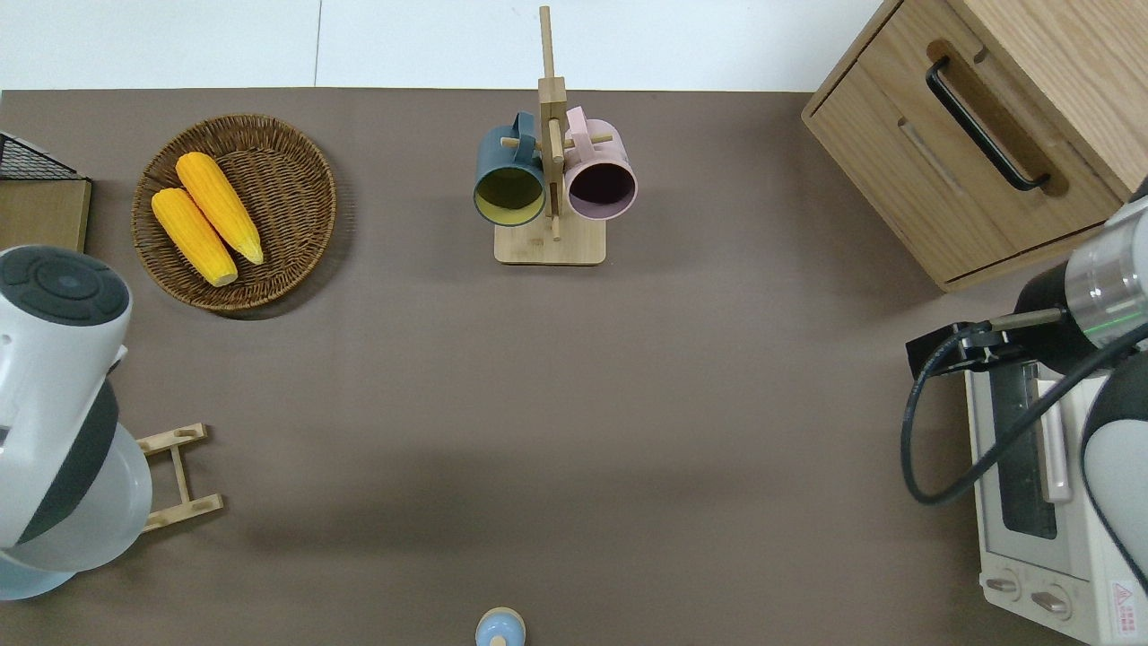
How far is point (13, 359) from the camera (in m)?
0.355
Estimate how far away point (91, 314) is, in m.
0.383
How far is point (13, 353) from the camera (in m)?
0.355
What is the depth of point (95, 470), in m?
0.387
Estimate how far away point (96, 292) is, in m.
0.392
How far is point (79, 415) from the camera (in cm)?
38.1
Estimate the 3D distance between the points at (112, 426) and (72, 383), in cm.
4.4
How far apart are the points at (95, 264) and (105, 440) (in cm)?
11.4
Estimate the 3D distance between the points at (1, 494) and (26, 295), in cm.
11.2
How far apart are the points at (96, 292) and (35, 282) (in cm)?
3.0
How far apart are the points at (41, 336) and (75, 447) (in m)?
0.068
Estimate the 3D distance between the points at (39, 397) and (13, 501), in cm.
5.8
